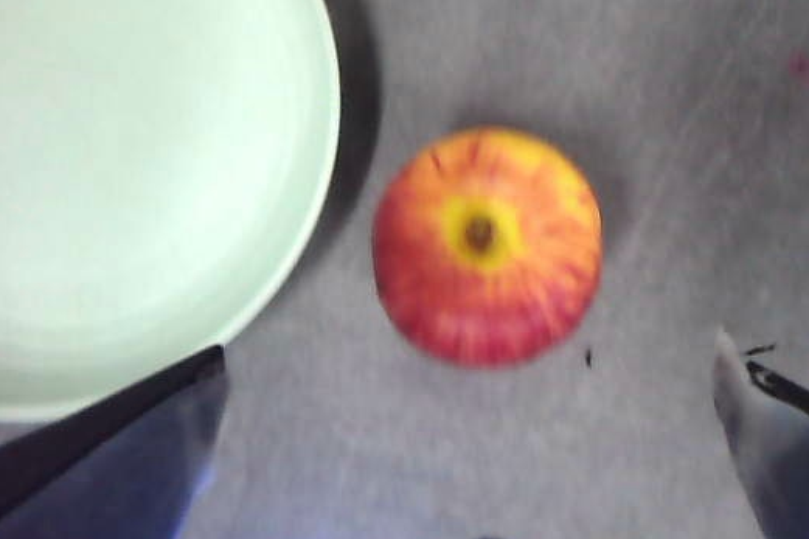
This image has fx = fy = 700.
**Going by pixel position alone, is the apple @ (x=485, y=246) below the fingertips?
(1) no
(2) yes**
1

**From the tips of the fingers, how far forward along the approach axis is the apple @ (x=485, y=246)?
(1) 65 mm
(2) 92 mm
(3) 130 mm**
1

